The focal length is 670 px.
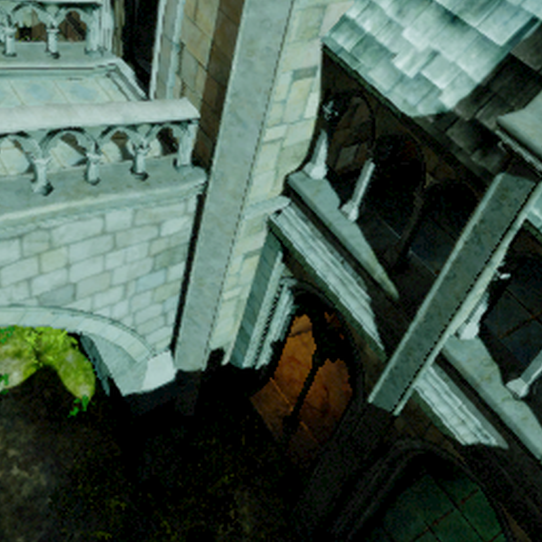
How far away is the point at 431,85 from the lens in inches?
299

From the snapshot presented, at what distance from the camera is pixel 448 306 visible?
27.0 ft

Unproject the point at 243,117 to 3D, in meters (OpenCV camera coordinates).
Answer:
(-0.35, -1.97, 8.29)

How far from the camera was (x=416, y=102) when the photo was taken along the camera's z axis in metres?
7.66

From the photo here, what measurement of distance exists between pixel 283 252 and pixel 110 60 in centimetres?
431

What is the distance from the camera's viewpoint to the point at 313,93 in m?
9.19

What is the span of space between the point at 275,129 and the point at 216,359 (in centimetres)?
584

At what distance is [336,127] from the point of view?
33.3 ft

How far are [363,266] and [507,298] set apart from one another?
2805 mm

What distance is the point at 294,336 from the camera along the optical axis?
599 inches

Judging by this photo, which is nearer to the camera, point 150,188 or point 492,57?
point 492,57

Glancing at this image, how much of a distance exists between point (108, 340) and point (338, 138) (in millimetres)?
4975

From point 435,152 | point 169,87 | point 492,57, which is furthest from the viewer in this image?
point 169,87

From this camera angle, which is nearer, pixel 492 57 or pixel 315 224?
pixel 492 57

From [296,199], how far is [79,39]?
198 inches

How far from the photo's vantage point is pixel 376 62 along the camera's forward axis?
26.2ft

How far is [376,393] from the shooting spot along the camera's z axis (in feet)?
33.0

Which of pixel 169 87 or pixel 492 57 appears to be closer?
pixel 492 57

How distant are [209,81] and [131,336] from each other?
4869 mm

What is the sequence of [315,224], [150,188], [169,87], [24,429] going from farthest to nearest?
[24,429], [315,224], [169,87], [150,188]

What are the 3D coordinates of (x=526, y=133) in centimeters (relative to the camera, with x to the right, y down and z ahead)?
(235, -129, 613)

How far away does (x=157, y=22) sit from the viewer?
358 inches

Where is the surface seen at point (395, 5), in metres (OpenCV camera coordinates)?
(1.54, -3.30, 7.97)
